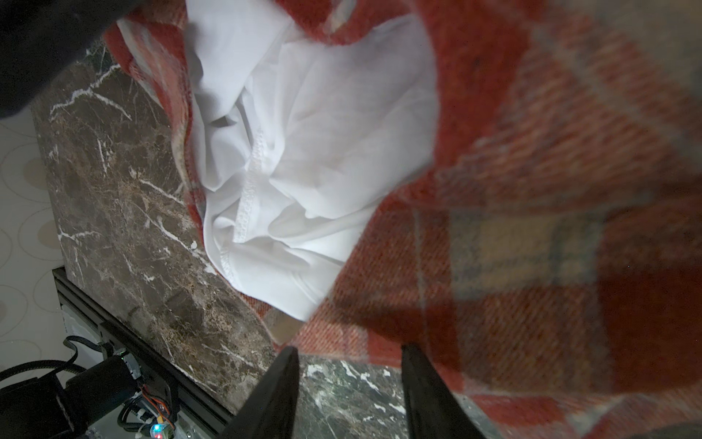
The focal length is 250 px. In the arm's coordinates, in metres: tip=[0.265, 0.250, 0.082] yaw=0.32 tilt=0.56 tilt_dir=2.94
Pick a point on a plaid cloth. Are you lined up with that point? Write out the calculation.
Plaid cloth: at (544, 346)
Going straight down, the gripper lands at: (365, 334)
Error right in the image: about 0.064 m
Error up in the image: about 0.011 m (measured in the arm's xy plane; from this camera angle, the point appears below the landing spot)
Image right, in the arm's axes = (cos(yaw), sin(yaw)) = (cos(0.32), sin(0.32)) = (0.949, 0.315)
Image up, in the arm's axes = (-sin(yaw), cos(yaw)) = (-0.315, 0.949)
Move = error right * image right + error up * image up = 0.064 * (0.949, 0.315) + 0.011 * (-0.315, 0.949) = (0.057, 0.031) m
Target = tip + move = (0.265, 0.250) + (0.057, 0.031) = (0.322, 0.281) m
Distance to move = sqrt(0.057^2 + 0.031^2) = 0.065 m
Lined up (within 0.02 m)? 0.065 >= 0.02, so no
